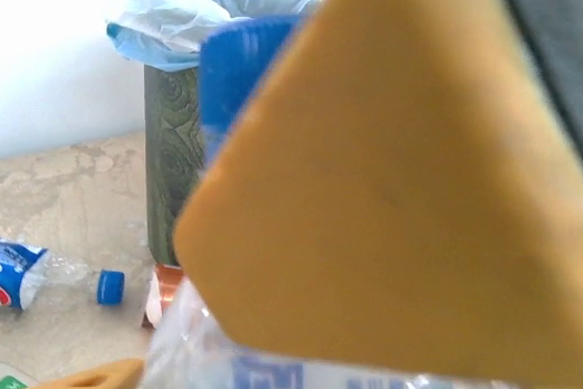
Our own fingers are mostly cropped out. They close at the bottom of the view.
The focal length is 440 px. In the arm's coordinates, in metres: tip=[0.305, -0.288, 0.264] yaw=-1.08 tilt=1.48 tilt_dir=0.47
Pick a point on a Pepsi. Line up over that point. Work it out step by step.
Pepsi: at (8, 276)
Where the gripper would land: below the image
Error right in the image ≈ -0.201 m
Error up in the image ≈ 0.201 m
Image right, in the arm's axes = (cos(yaw), sin(yaw)) = (cos(-1.08), sin(-1.08)) = (0.471, -0.882)
Image up, in the arm's axes = (-sin(yaw), cos(yaw)) = (0.882, 0.471)
Move = error right * image right + error up * image up = -0.201 * (0.471, -0.882) + 0.201 * (0.882, 0.471) = (0.083, 0.272) m
New position = tip + move = (0.305, -0.288) + (0.083, 0.272) = (0.388, -0.016) m
Length of the move = sqrt(0.083^2 + 0.272^2) = 0.284 m
Lined up before the move (within 0.02 m)? 0.284 >= 0.02, so no
